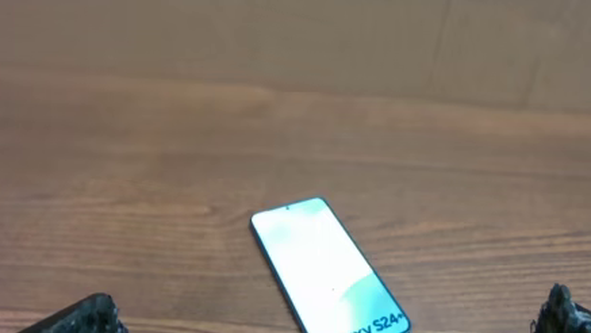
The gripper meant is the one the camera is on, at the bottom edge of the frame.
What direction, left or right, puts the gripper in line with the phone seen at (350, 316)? right
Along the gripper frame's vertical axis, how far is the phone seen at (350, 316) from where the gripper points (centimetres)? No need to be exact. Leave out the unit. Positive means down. 17
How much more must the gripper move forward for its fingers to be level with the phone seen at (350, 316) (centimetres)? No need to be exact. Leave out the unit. 17
